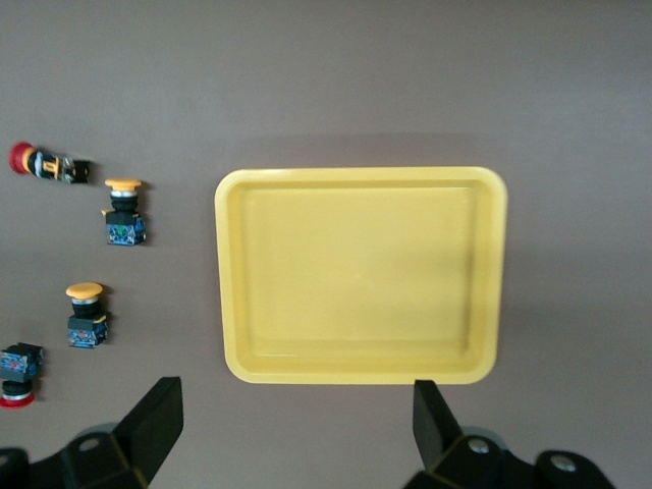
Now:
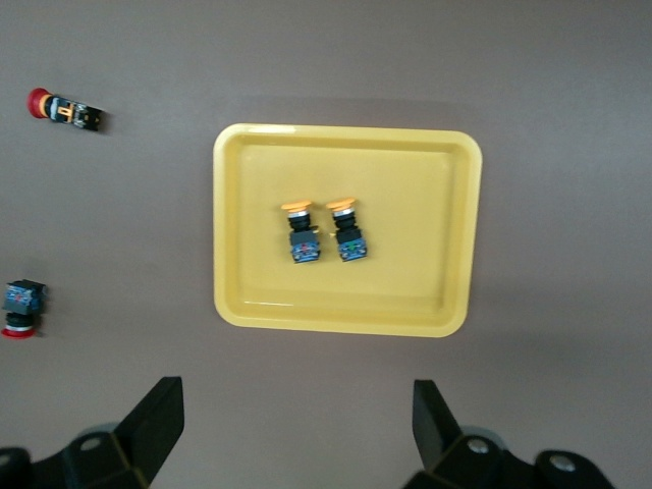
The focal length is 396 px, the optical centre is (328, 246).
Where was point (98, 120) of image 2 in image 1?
[87, 172]
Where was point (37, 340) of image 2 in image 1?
[37, 405]
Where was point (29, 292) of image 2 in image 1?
[24, 359]
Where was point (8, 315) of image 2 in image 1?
[4, 383]
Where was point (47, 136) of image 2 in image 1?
[32, 191]
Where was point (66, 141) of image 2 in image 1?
[53, 195]
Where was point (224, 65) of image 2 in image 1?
[220, 106]
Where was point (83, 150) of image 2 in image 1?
[72, 204]
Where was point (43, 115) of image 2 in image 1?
[26, 171]
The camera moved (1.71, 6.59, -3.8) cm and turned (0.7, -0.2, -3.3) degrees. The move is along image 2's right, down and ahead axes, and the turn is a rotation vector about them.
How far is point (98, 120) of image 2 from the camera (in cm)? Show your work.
Same point in image 1: (87, 172)
Lens distortion: small
With the camera's turn undone = (87, 172) rotated by (-0.7, 0.2, 3.3) degrees = (94, 164)
Shift in y = 164 - 120 = 44 px
Pixels from centre = 164 - 246 = -82 px
Depth = (focal length × move down - pixels from centre × move ahead) / shift = (396 × 6.59 - (-82) × (-3.8)) / 44 = (2609.64 - 311.6) / 44 = 2298.04 / 44 = 52.2 cm
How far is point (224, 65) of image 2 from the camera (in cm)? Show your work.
Same point in image 1: (220, 106)
Lens distortion: small
With the camera's turn undone = (220, 106) rotated by (-0.7, 0.2, 3.3) degrees = (230, 106)
Shift in y = 106 - 65 = 41 px
Pixels from centre = 106 - 246 = -140 px
Depth = (focal length × move down - pixels from centre × move ahead) / shift = (396 × 6.59 - (-140) × (-3.8)) / 41 = (2609.64 - 532) / 41 = 2077.64 / 41 = 50.7 cm
